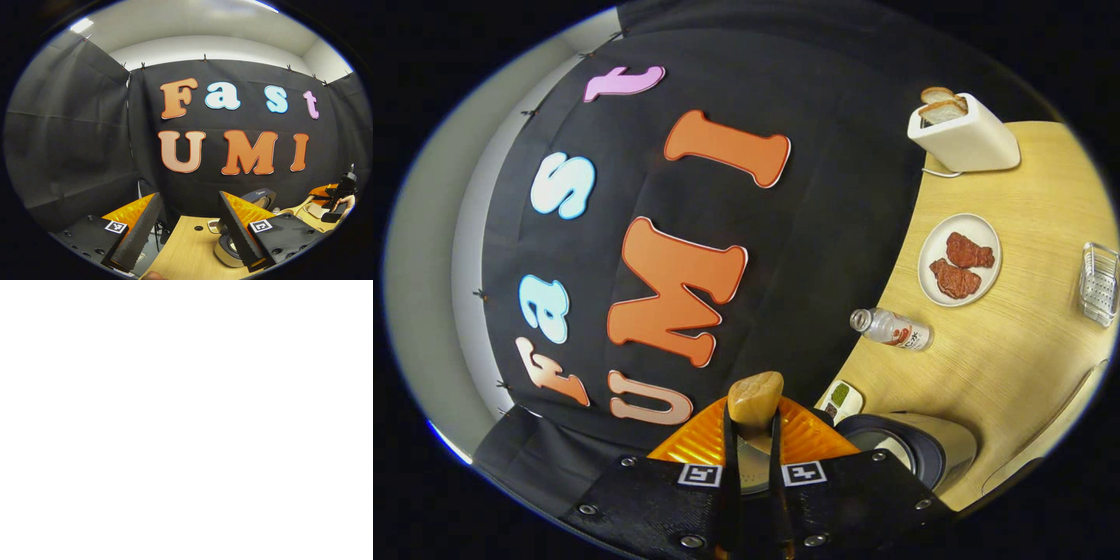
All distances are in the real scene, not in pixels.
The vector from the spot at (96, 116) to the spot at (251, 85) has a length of 1.001 m.
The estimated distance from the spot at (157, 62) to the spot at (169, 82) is 0.309 m.
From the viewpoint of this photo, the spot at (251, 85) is 0.685 m away.
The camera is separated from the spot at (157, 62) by 0.848 m.
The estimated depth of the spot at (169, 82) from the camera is 0.810 m.
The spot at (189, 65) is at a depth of 0.784 m.
